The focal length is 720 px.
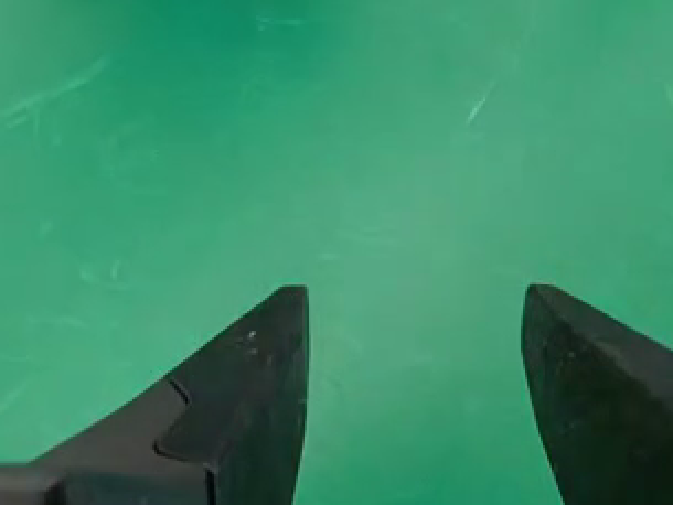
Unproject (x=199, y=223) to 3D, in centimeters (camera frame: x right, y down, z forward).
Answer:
(-3.9, -0.9, 20.7)

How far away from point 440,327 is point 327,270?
35 mm

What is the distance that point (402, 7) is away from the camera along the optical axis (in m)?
0.225

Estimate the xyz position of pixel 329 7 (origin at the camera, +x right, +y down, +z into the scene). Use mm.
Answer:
(-2, -79, 227)

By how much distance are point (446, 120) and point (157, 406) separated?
0.162 m

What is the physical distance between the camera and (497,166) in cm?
20.8

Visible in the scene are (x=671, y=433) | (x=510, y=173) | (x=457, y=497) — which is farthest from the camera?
(x=510, y=173)

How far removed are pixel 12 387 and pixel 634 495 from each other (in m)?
0.169

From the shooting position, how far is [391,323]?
0.196 m

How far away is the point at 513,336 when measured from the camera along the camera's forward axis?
7.63 inches

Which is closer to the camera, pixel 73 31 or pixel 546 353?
pixel 546 353

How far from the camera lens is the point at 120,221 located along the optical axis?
20.8 centimetres

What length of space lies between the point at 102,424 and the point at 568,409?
0.183 ft

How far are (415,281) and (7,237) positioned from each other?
0.118 meters

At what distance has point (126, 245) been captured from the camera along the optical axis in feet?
0.676

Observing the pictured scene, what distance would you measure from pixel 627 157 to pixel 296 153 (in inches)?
3.85

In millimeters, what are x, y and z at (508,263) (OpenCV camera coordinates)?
(48, 3, 200)

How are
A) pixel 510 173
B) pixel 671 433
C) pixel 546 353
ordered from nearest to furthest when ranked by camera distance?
pixel 671 433
pixel 546 353
pixel 510 173

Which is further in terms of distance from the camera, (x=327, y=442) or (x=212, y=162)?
(x=212, y=162)

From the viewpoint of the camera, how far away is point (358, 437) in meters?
0.188

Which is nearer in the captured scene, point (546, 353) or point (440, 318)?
point (546, 353)

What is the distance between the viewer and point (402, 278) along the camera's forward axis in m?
0.200

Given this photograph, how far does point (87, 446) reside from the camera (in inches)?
2.49
